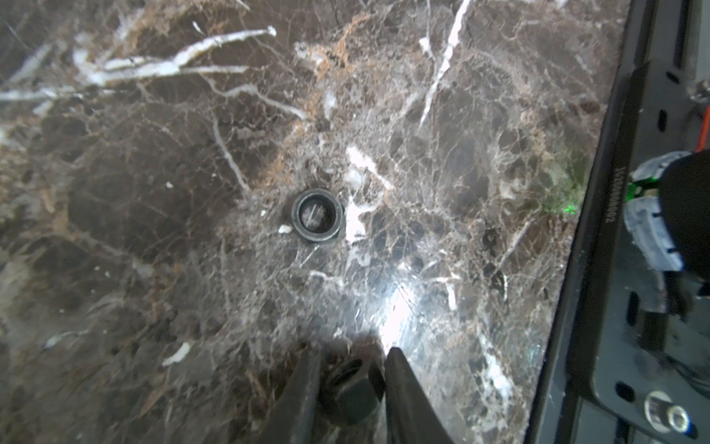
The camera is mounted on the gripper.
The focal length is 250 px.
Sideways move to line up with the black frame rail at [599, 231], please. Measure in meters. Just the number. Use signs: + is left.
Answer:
-0.134
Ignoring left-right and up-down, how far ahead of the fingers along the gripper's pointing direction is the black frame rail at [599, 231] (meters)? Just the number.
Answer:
0.055
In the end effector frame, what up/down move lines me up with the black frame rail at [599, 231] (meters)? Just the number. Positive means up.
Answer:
0.023
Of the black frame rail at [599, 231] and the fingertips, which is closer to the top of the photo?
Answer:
the black frame rail at [599, 231]
